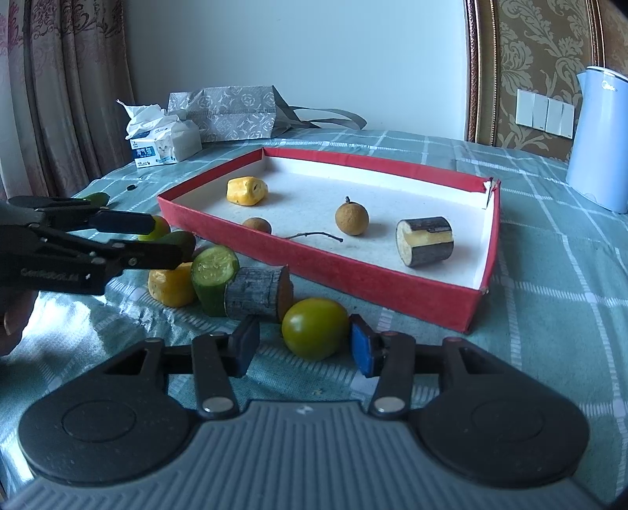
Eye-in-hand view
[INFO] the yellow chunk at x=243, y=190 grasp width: 3 centimetres
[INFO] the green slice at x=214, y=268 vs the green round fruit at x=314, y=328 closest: the green round fruit
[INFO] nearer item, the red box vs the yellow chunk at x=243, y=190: the red box
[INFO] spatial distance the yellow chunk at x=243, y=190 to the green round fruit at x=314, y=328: 20 centimetres
